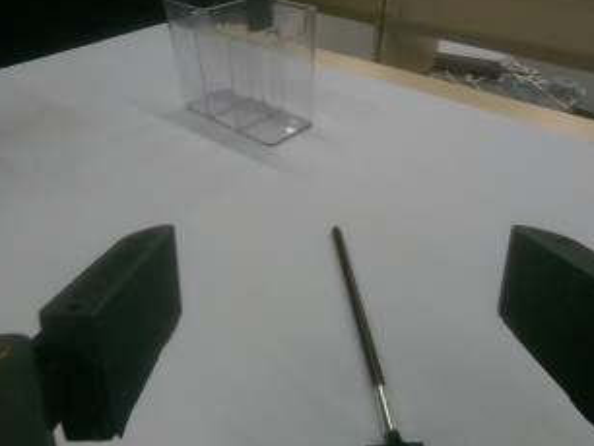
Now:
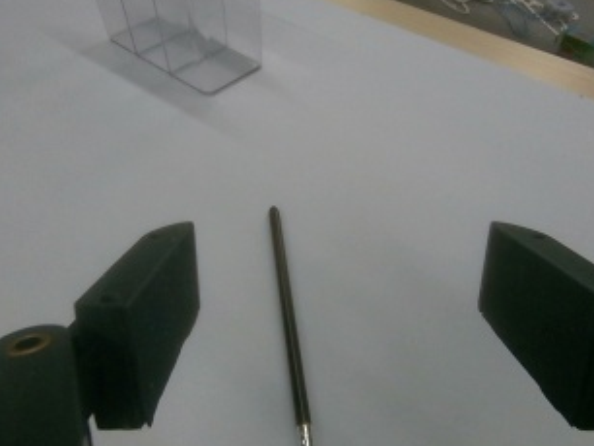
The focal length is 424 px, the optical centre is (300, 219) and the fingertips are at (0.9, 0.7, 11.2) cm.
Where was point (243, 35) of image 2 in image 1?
[297, 102]
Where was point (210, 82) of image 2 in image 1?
[272, 136]
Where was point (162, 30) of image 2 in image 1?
[231, 98]
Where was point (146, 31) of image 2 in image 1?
[215, 100]
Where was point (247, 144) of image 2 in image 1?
[307, 182]
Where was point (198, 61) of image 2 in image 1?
[261, 120]
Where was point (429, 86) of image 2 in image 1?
[460, 135]
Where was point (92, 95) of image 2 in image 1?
[174, 148]
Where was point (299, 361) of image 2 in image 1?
[371, 343]
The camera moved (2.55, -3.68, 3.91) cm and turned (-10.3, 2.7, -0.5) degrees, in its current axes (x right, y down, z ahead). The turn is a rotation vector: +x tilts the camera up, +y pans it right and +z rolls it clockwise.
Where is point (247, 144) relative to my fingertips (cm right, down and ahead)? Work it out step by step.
Match in image 1: (307, 182)
Lens distortion: small
Corrected for the turn = (307, 182) rotated by (10.3, -2.7, 0.5) degrees = (288, 103)
Disparity in x = 288 - 247 = 41 px
Pixels from centre = 288 - 300 = -12 px
Depth = (focal length × move right - pixels from centre × move ahead) / disparity = (424 × 2.55 - (-12) × 3.91) / 41 = (1081.2 - (-46.92)) / 41 = 1128.12 / 41 = 27.5 cm
Right of the camera = (x - centre x) × depth / focal length = (247 - 300) × 27.5 / 424 = -3.4 cm
Down from the camera = (y - centre y) × depth / focal length = (144 - 219) × 27.5 / 424 = -4.9 cm
From the fingertips = (right, down, depth) - fingertips = (-3.4, -4.9, 27.5) - (0.9, 0.7, 11.2) = (-4.3, -5.6, 16.3) cm
Between the fingers? no
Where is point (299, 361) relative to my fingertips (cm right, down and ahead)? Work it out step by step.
Match in image 1: (371, 343)
Lens distortion: small
Corrected for the turn = (371, 343) rotated by (10.3, -2.7, 0.5) degrees = (348, 264)
Disparity in y = 264 - 361 = -97 px
Pixels from centre = 264 - 219 = 45 px
Depth = (focal length × move down - pixels from centre × move ahead) / disparity = (424 × (-3.68) - 45 × 3.91) / (-97) = (-1560.32 - 175.95) / (-97) = -1736.27 / (-97) = 17.9 cm
Right of the camera = (x - centre x) × depth / focal length = (299 - 300) × 17.9 / 424 = 0.0 cm
Down from the camera = (y - centre y) × depth / focal length = (361 - 219) × 17.9 / 424 = 6.0 cm
From the fingertips = (right, down, depth) - fingertips = (0.0, 6.0, 17.9) - (0.9, 0.7, 11.2) = (-0.9, 5.3, 6.7) cm
Between the fingers? no
